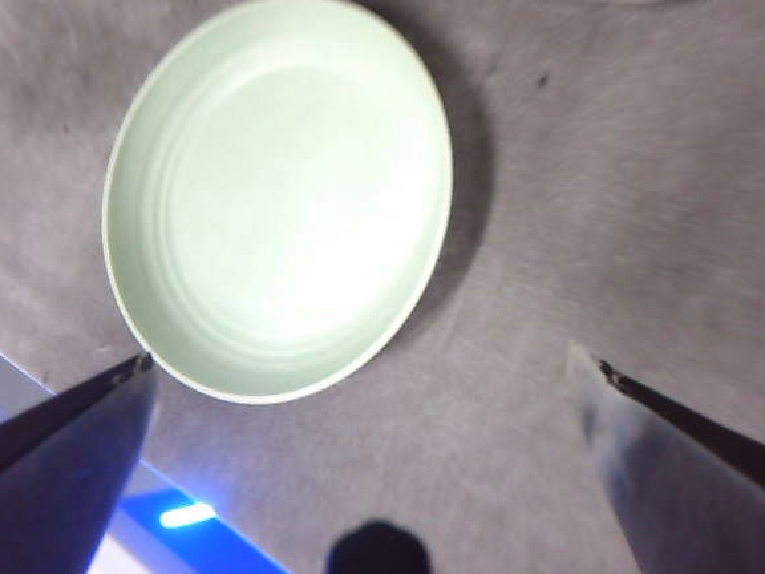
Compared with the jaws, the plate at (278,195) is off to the left.
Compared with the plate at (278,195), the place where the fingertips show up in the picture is lower.
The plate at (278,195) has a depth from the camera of 309 millimetres.
